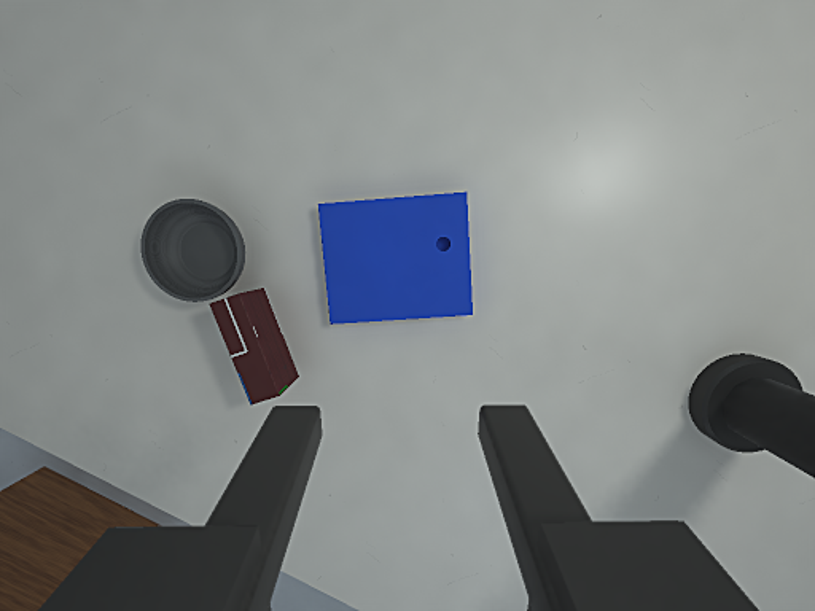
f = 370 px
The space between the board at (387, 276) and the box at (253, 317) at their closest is 5.2 centimeters.
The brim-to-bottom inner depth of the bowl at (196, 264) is 2.5 centimeters.
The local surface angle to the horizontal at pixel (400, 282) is 0°.
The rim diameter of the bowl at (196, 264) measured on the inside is 8.2 centimeters.
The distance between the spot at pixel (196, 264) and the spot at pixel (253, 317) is 9.0 centimeters.
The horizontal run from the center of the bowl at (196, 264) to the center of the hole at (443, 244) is 22.0 centimeters.
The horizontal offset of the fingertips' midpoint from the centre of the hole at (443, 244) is 5.8 centimeters.
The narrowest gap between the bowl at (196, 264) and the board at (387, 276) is 6.8 centimeters.
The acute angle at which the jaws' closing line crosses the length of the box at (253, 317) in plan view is 71°.
